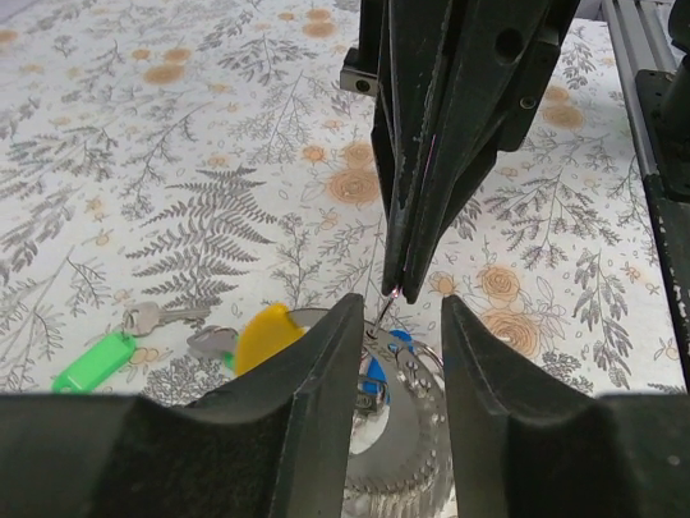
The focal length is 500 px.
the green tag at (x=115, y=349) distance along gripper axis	55 millimetres
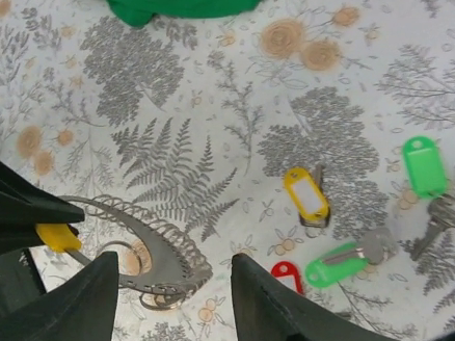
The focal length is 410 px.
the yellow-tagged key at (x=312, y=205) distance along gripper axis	127 millimetres
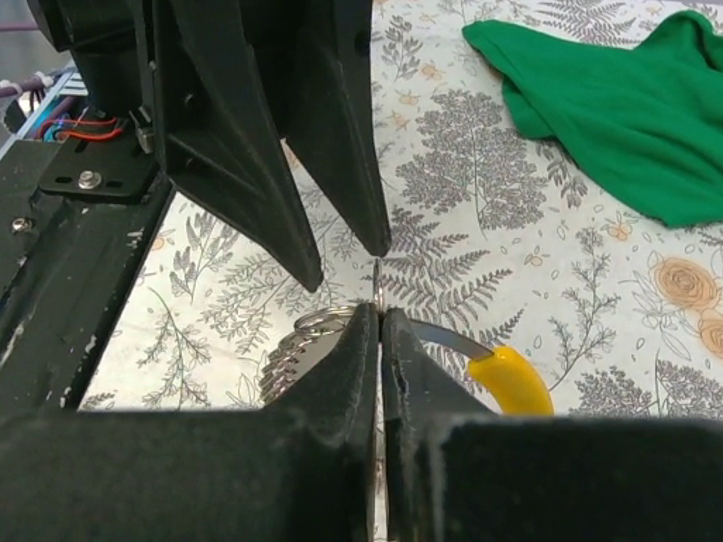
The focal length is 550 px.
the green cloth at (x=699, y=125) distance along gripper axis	228 millimetres
